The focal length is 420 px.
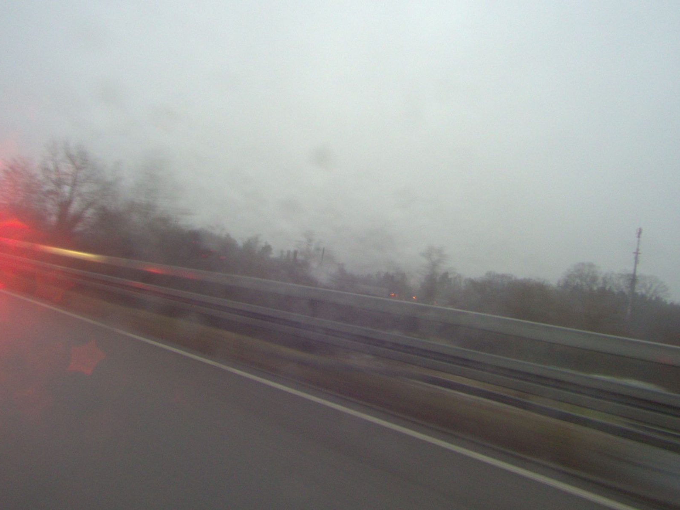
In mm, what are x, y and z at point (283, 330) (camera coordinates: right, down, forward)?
(-836, 1064, 6129)

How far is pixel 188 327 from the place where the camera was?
8123 mm

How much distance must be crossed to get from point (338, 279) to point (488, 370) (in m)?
48.6

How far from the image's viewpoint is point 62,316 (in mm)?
7790

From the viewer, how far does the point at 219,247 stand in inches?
576

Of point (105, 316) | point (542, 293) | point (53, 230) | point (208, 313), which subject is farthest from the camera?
point (542, 293)

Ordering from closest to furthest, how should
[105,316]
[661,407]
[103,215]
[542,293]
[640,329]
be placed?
[640,329], [105,316], [103,215], [542,293], [661,407]

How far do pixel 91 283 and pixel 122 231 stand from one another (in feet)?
33.8

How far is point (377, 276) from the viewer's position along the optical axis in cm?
1179

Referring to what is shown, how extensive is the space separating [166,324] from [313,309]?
3589 millimetres

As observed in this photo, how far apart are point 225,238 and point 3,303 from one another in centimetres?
757

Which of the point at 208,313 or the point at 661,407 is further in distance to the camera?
the point at 661,407

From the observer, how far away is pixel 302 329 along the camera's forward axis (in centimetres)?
597

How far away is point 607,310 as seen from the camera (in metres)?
27.7

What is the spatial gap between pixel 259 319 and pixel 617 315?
30599 millimetres

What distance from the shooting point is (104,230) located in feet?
59.3

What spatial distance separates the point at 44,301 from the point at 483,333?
9.06 m

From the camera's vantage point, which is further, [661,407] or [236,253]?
[661,407]

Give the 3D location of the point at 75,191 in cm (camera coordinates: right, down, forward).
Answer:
(-2415, -554, 3803)

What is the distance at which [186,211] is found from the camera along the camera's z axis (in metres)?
20.0

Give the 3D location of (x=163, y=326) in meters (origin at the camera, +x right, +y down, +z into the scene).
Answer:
(-3.39, 1.32, 7.96)

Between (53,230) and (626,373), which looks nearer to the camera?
(626,373)

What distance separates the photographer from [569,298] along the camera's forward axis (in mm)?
30795
